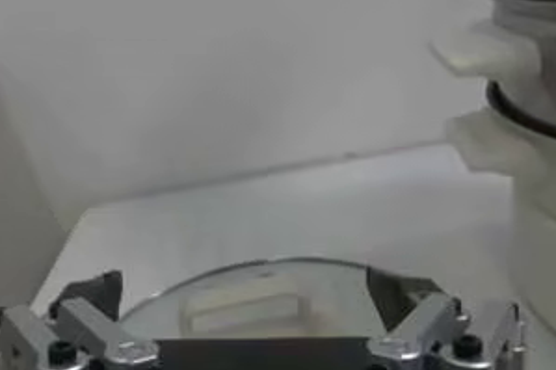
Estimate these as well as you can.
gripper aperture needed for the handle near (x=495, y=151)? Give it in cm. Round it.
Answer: About 3cm
